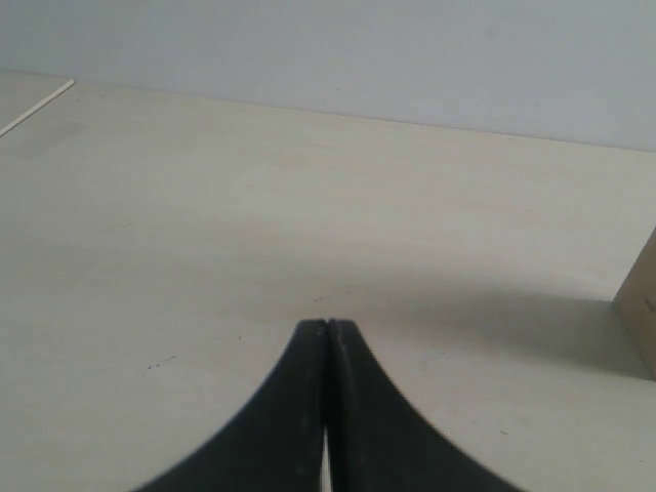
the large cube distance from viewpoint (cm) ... 37
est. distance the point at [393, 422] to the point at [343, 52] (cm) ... 58
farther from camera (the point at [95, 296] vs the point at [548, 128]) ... point at [548, 128]
